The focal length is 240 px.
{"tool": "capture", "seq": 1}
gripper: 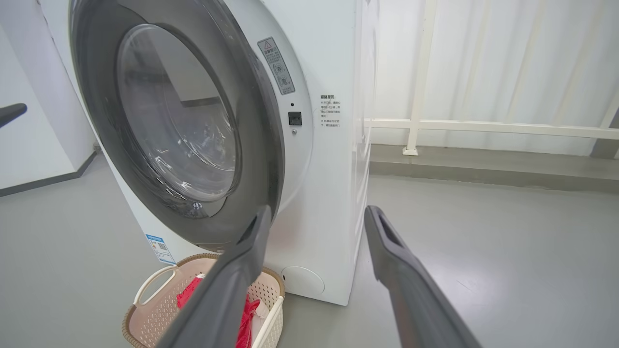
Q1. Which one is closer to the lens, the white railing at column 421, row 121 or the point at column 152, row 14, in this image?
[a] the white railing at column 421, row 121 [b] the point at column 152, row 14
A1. b

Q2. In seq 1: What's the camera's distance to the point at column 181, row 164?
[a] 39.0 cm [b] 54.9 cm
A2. b

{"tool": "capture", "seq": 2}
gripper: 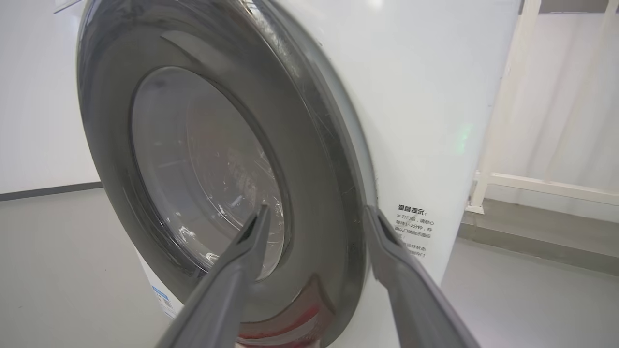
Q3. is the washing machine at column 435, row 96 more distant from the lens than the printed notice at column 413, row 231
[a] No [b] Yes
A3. a

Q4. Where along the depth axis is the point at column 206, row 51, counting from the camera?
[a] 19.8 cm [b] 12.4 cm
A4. a

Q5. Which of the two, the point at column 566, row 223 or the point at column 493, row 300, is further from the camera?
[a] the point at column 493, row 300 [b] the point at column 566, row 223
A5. b

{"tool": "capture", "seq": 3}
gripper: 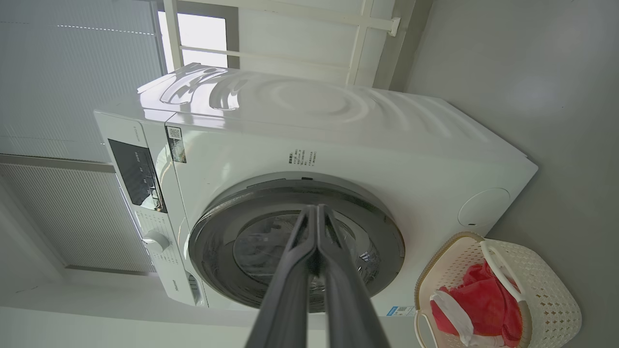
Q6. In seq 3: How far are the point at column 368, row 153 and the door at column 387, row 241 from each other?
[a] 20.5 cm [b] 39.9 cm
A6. a

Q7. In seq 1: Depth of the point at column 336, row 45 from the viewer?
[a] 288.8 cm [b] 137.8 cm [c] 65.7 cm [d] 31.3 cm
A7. d

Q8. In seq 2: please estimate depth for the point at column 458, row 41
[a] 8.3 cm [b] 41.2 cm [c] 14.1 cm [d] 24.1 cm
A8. c

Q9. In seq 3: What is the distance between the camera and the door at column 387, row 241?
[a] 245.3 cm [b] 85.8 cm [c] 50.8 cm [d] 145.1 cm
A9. c

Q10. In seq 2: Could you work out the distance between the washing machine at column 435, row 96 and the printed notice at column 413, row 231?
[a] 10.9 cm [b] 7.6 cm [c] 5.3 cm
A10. a

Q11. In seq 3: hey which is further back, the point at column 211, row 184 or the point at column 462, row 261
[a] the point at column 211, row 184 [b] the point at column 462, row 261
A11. b

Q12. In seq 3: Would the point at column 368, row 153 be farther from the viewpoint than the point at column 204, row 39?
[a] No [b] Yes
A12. a

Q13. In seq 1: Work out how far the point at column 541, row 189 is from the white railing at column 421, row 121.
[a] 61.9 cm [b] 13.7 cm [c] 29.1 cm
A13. a

